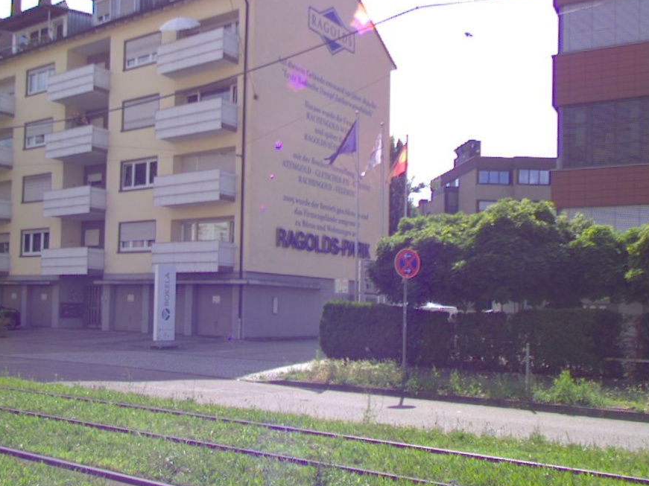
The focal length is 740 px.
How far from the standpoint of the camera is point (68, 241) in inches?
1438

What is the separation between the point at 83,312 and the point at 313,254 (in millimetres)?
12458

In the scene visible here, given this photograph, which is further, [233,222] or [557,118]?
[557,118]

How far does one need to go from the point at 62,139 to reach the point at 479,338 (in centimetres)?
2442

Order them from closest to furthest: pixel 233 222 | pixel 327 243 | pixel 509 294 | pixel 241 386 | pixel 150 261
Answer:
pixel 241 386, pixel 509 294, pixel 233 222, pixel 150 261, pixel 327 243

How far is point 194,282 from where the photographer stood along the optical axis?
31.0 meters

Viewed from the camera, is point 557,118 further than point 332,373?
Yes

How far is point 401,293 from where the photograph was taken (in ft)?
61.1

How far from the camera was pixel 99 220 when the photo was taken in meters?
35.7

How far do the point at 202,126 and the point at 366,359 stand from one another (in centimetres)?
1420

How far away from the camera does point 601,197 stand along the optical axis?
31687 millimetres

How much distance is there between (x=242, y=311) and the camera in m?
29.6

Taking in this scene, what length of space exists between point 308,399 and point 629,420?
17.6 ft

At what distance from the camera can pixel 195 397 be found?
1324cm

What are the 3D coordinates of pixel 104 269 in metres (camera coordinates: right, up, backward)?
(-10.40, -1.20, -34.10)

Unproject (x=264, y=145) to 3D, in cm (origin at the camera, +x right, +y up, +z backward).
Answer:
(-253, 392, -3096)

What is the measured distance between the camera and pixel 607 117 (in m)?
32.0

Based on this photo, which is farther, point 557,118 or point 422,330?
point 557,118

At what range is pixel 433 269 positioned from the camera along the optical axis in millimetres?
17872

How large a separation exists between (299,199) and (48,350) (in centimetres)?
1272

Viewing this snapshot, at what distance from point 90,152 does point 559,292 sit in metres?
22.8

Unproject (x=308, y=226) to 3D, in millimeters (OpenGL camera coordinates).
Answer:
(-790, 699, -33554)

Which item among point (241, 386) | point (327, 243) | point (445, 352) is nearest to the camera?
point (241, 386)
